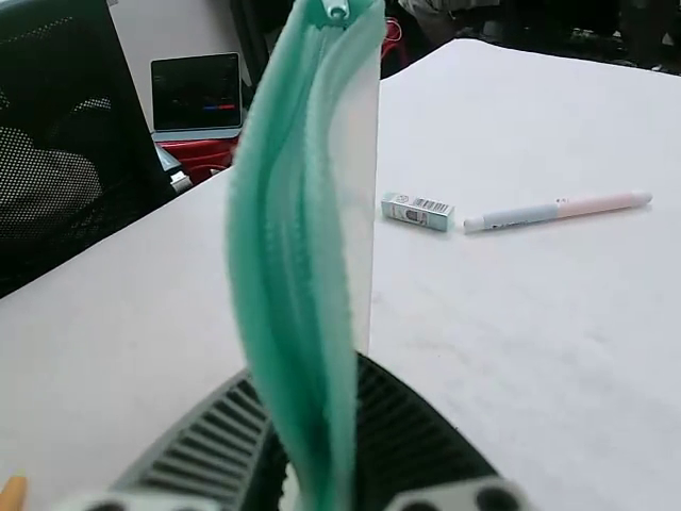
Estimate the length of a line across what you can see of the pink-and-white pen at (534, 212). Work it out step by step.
Physical span ≈ 13.7 cm
Edge pixels: (464, 224), (651, 194)
Span in the image = √((651 - 464)² + (224 - 194)²) = 189 px
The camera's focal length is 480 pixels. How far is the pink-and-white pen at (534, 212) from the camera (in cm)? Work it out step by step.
Depth = focal length × physical span / span in the image = 480 × 13.7 / 189 = 34.8 cm
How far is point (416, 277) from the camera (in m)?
0.338
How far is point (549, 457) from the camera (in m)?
0.236
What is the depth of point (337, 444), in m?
0.098
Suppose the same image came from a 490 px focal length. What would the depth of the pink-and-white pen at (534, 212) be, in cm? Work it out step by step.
Depth = focal length × physical span / span in the image = 490 × 13.7 / 189 = 35.5 cm
